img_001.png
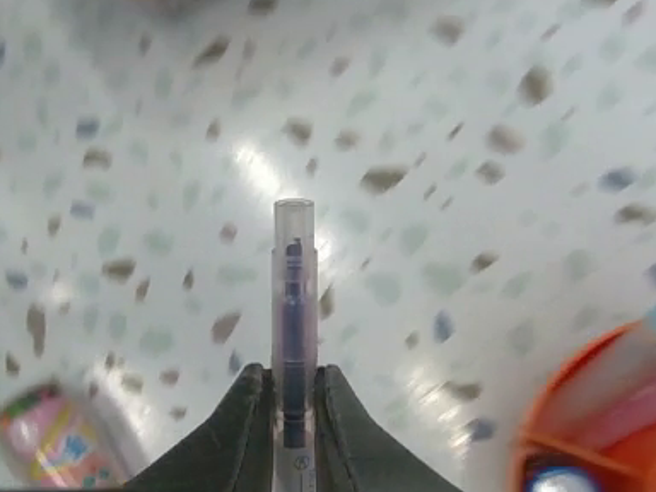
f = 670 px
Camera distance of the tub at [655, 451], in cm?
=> 25.1
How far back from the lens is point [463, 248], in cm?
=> 39.1
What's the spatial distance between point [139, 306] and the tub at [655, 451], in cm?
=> 28.2
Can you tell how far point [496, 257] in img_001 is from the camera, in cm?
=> 38.8
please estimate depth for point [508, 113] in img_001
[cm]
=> 41.4
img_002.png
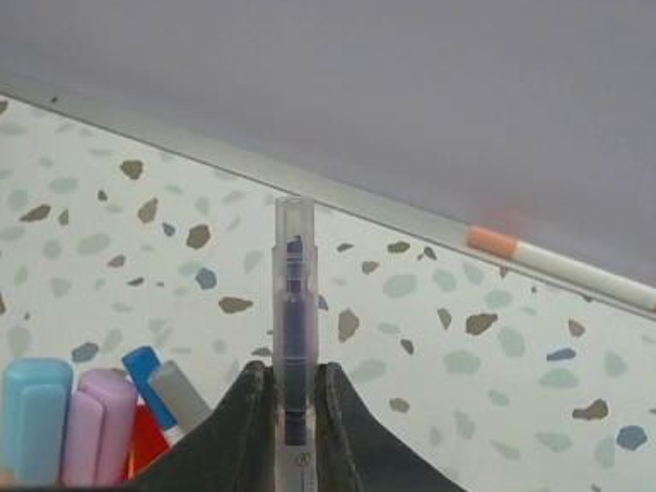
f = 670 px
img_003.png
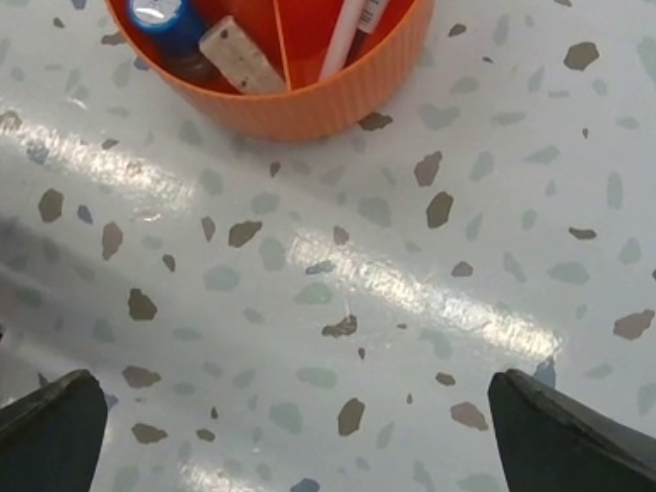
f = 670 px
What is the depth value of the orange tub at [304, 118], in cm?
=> 30.9
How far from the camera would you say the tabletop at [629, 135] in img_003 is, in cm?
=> 36.5
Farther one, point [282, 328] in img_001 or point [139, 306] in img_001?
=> point [139, 306] in img_001
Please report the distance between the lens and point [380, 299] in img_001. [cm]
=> 38.7
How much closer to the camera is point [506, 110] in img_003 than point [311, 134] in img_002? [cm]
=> 8.0
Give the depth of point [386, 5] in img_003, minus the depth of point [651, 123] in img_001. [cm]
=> -9.9
